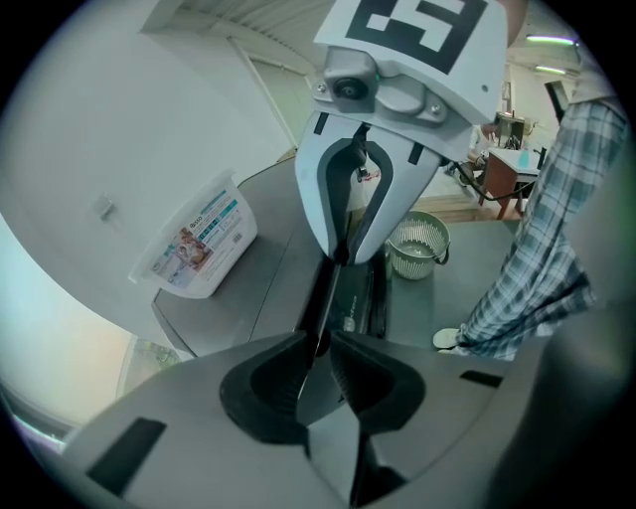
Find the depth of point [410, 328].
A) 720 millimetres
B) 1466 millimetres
A) 720 millimetres
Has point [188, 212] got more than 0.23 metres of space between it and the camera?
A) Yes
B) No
B) No
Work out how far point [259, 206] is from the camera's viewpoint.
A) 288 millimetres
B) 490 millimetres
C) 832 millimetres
A) 288 millimetres
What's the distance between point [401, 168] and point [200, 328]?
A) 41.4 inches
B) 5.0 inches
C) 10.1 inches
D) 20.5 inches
C) 10.1 inches
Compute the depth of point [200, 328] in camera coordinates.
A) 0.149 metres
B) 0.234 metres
A) 0.149 metres
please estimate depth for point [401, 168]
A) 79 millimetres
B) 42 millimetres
A) 79 millimetres
